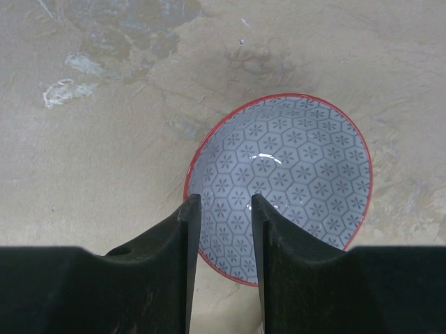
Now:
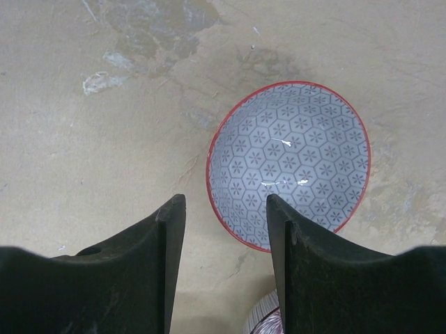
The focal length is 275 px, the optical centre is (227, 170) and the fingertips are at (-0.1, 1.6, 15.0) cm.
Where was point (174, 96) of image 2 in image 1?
[155, 103]
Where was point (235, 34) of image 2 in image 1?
[221, 27]
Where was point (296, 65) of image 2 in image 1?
[291, 61]
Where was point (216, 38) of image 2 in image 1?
[199, 33]
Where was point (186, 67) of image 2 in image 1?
[166, 69]
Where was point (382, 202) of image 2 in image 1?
[385, 203]
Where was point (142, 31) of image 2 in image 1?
[111, 28]
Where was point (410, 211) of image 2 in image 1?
[414, 210]
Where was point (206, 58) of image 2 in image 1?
[189, 57]
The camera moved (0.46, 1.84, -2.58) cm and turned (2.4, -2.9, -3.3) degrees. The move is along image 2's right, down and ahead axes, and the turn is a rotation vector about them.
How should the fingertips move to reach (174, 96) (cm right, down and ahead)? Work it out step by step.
In image 1: (155, 103)
Lens distortion: small
Corrected for the turn = (155, 103) rotated by (-2.4, 2.9, 3.3) degrees = (174, 112)
Disparity in y = 112 − 96 = 16 px
Pixels from centre = 112 − 170 = -58 px
Depth = (focal length × move down − pixels from centre × move ahead) ÷ disparity = (275 × 1.84 − (-58) × (-2.58)) ÷ 16 = (506 − 149.64) ÷ 16 = 356.36 ÷ 16 = 22.3 cm
Right of the camera = (x − centre x) × depth ÷ focal length = (174 − 227) × 22.3 ÷ 275 = -4.3 cm
Down from the camera = (y − centre y) × depth ÷ focal length = (96 − 170) × 22.3 ÷ 275 = -6.0 cm
Offset = (right, down, depth) − fingertips = (-4.3, -6.0, 22.3) − (-0.1, 1.6, 15.0) = (-4.2, -7.6, 7.3) cm
Between the fingers? no
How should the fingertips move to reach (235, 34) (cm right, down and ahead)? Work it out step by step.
In image 1: (221, 27)
Lens distortion: small
Corrected for the turn = (221, 27) rotated by (-2.4, 2.9, 3.3) degrees = (243, 41)
Disparity in x = 243 − 235 = 8 px, too small to triangulate
Estimated depth ≈ 21.4 cm
Right of the camera = (x − centre x) × depth ÷ focal length = (235 − 227) × 21.4 ÷ 275 = 0.6 cm
Down from the camera = (y − centre y) × depth ÷ focal length = (34 − 170) × 21.4 ÷ 275 = -10.6 cm
Offset = (right, down, depth) − fingertips = (0.6, -10.6, 21.4) − (-0.1, 1.6, 15.0) = (0.7, -12.2, 6.4) cm
Between the fingers? no
